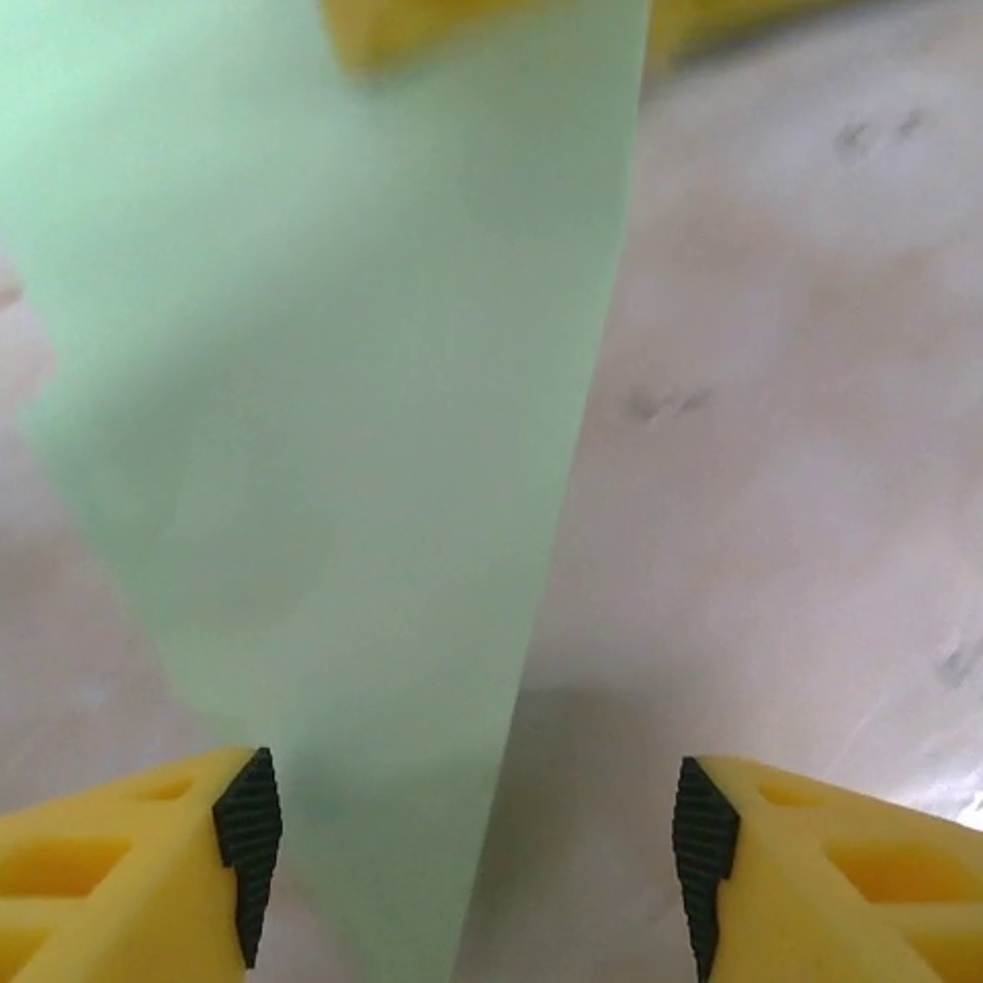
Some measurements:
Input: fingers to the thin pale mint-green paper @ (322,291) how far
[A] 78 mm [B] 114 mm
Output: A
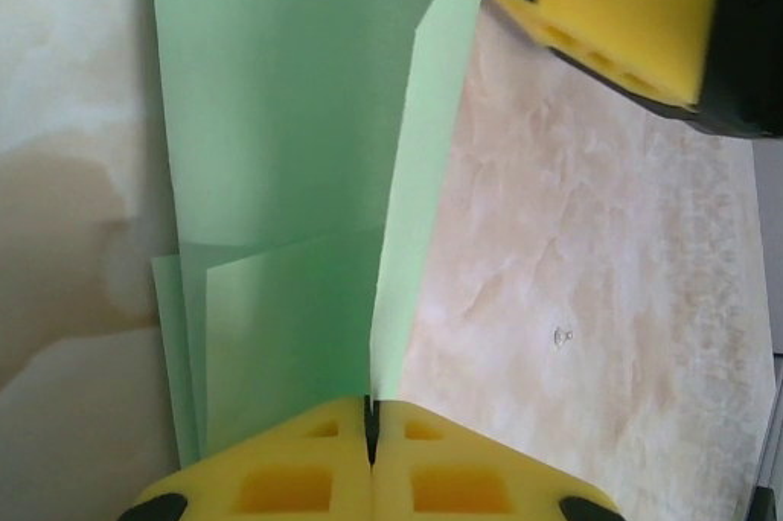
Input: fingers to the green paper @ (166,268) how far
[A] 161 mm [B] 81 mm [C] 40 mm
Output: C
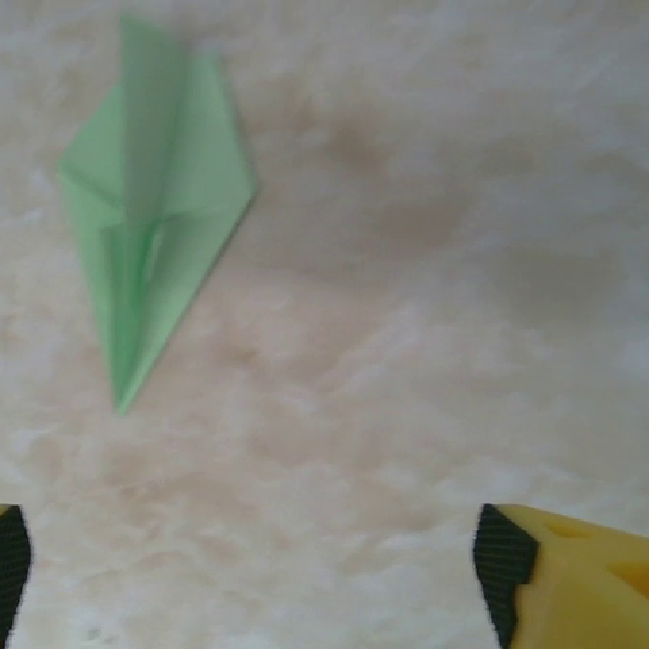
Input: fingers to the paper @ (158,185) how far
[A] 51 mm [B] 240 mm [C] 85 mm [D] 143 mm
Output: B
